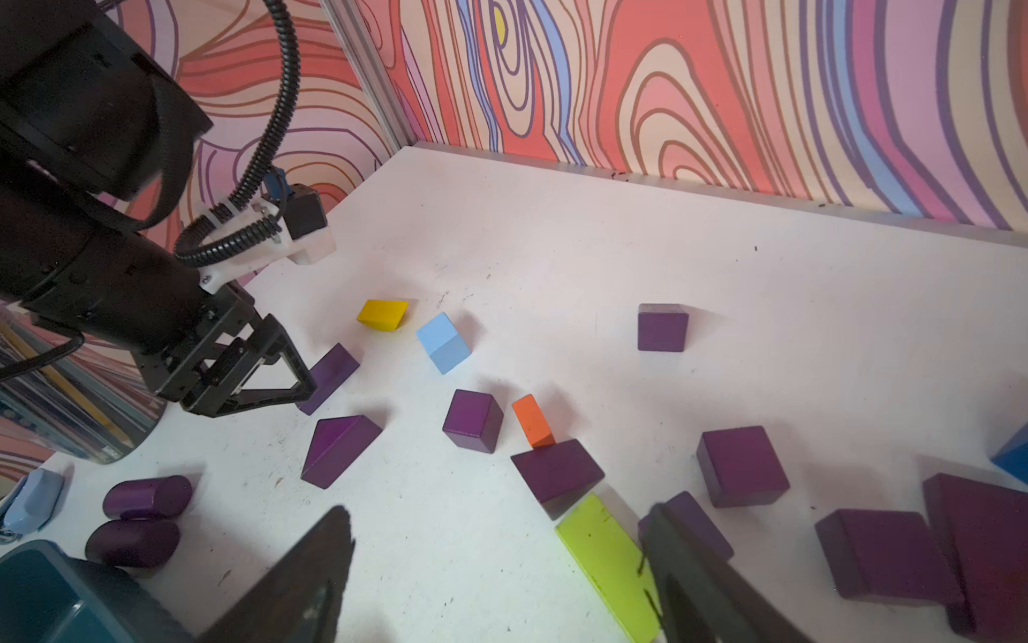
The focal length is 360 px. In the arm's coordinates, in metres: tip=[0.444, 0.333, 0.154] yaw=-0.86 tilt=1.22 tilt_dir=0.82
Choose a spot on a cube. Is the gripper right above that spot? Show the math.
Cube: pixel (744, 474)
Going straight down, the gripper lands at: (567, 602)
Error right in the image ≈ 0.099 m
Error up in the image ≈ 0.043 m
Image right, in the arm's axes = (cos(yaw), sin(yaw)) = (cos(-0.86), sin(-0.86)) = (0.652, -0.758)
Image up, in the arm's axes = (-sin(yaw), cos(yaw)) = (0.758, 0.652)
Move = error right · image right + error up · image up = 0.099 · (0.652, -0.758) + 0.043 · (0.758, 0.652) = (0.097, -0.047) m
Goal = tip + move = (0.444, 0.333) + (0.097, -0.047) = (0.541, 0.286) m
Distance to move = √(0.097² + (-0.047)²) = 0.108 m
Lined up (within 0.02 m)? 0.108 ≥ 0.02, so no
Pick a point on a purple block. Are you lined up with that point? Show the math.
Purple block: pixel (344, 436)
Going straight down, the gripper lands at: (567, 602)
Error right in the image ≈ -0.153 m
Error up in the image ≈ 0.096 m
Image right, in the arm's axes = (cos(yaw), sin(yaw)) = (cos(-0.86), sin(-0.86)) = (0.652, -0.758)
Image up, in the arm's axes = (-sin(yaw), cos(yaw)) = (0.758, 0.652)
Move = error right · image right + error up · image up = -0.153 · (0.652, -0.758) + 0.096 · (0.758, 0.652) = (-0.027, 0.179) m
Goal = tip + move = (0.444, 0.333) + (-0.027, 0.179) = (0.417, 0.512) m
Distance to move = √((-0.027)² + 0.179²) = 0.181 m
Lined up (within 0.02 m)? 0.181 ≥ 0.02, so no
